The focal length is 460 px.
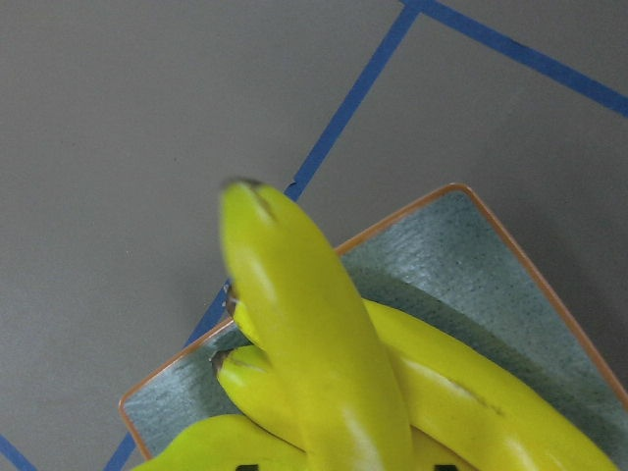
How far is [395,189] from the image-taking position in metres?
0.28

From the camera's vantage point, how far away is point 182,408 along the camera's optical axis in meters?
0.23

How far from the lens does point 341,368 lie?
0.17 metres

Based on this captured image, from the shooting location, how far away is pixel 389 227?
21.6 centimetres

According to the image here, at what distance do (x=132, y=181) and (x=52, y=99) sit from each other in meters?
0.09

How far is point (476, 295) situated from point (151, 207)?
0.712ft

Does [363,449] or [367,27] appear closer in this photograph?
[363,449]

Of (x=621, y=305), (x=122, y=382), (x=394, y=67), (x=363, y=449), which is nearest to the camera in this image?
(x=363, y=449)

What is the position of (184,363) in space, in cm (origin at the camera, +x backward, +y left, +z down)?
(-23.4, 6.6, 6.5)

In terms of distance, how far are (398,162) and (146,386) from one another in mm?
189

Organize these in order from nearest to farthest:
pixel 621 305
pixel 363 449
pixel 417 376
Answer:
pixel 363 449, pixel 417 376, pixel 621 305

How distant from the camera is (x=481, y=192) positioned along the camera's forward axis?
0.27m

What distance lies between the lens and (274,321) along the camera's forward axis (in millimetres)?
177

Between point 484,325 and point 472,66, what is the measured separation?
0.510 ft

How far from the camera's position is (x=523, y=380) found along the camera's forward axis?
0.680 ft

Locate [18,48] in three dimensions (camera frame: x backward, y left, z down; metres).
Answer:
(-0.344, 0.225, -0.144)

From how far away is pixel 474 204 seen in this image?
8.05 inches

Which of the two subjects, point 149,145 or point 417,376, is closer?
point 417,376

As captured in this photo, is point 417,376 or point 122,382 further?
point 122,382

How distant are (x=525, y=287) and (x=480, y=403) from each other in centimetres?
5.5

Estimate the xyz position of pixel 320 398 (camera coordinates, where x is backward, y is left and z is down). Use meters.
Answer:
(-0.177, -0.002, 0.063)

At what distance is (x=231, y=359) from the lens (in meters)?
0.22

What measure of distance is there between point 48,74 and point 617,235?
39.3 centimetres
